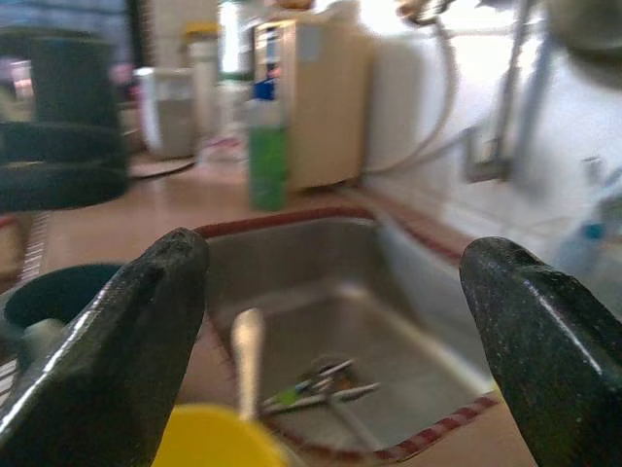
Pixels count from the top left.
| sensor-to-spot at pixel (225,349) distance | 13.2 inches |
| distance camera to the spot at pixel (371,411) | 18.9 inches |
| the spot at pixel (277,452) behind the spot at pixel (530,303) (depth) | 3.7 inches |
| camera-to-spot at pixel (318,288) distance | 26.8 inches |
